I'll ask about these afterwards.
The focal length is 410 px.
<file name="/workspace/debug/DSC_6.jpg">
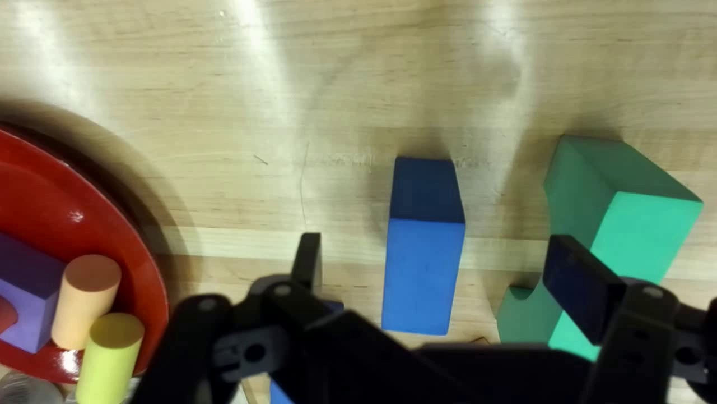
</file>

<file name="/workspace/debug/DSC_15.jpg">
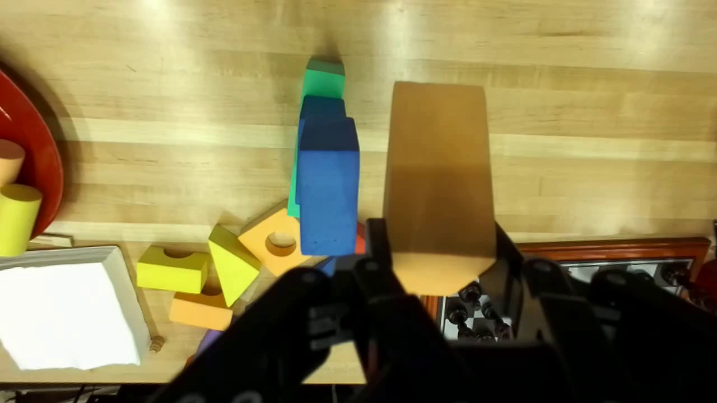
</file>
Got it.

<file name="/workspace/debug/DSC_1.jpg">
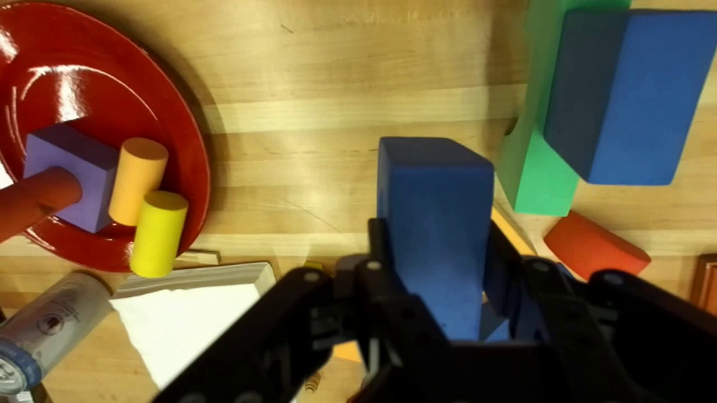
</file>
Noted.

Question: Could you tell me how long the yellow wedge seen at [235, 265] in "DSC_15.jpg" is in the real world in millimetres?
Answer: 80 mm

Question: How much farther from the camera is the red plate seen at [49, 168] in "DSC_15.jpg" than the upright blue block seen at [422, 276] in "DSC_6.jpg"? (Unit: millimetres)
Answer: 256 mm

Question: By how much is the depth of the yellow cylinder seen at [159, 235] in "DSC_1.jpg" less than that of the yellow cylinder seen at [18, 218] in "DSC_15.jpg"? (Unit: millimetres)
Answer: 75 mm

